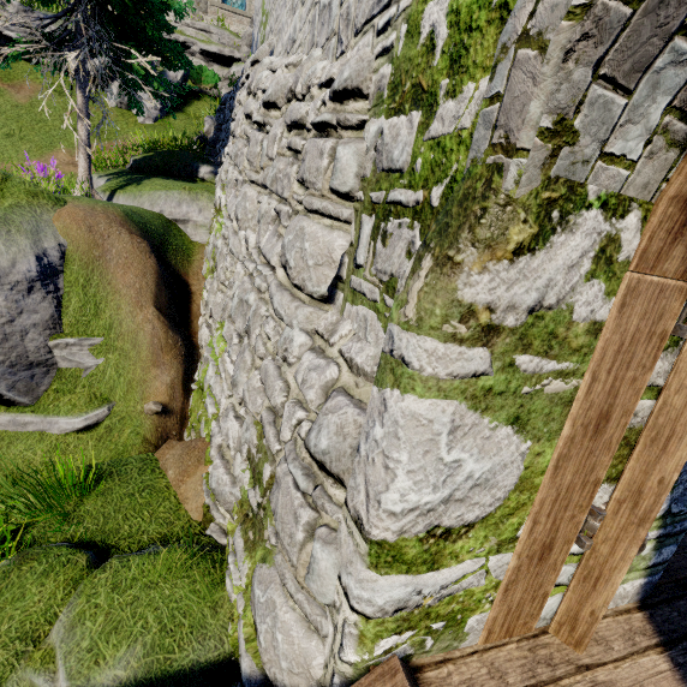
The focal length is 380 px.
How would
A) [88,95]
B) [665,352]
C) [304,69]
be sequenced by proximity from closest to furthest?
1. [665,352]
2. [304,69]
3. [88,95]

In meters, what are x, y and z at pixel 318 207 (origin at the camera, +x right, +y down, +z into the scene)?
(-0.19, -1.05, 3.03)

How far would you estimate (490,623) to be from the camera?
2.09m

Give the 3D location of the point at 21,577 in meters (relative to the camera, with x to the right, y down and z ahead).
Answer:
(-2.77, 2.01, 3.28)

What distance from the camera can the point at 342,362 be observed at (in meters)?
2.55

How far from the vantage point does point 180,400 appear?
579 cm

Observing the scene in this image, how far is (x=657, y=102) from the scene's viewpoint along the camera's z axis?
124 centimetres

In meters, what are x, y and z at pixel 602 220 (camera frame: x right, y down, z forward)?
(0.94, -0.45, 1.40)

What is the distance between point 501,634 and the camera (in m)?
2.17

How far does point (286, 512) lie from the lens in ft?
8.18

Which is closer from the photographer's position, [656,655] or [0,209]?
[656,655]

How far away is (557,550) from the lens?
2.05 metres

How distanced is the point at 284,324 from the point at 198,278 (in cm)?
478

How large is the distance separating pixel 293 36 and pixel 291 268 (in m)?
4.42

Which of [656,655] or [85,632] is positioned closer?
[656,655]

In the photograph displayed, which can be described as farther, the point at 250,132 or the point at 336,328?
the point at 250,132

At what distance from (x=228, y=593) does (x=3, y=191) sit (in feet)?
19.9

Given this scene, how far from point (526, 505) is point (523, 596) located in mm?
691

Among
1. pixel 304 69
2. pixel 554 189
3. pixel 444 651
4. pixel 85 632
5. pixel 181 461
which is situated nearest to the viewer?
pixel 554 189

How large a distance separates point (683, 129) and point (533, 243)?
619mm

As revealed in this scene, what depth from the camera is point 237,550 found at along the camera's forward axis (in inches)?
131

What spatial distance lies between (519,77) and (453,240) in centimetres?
51

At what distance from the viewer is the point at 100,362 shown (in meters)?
5.57
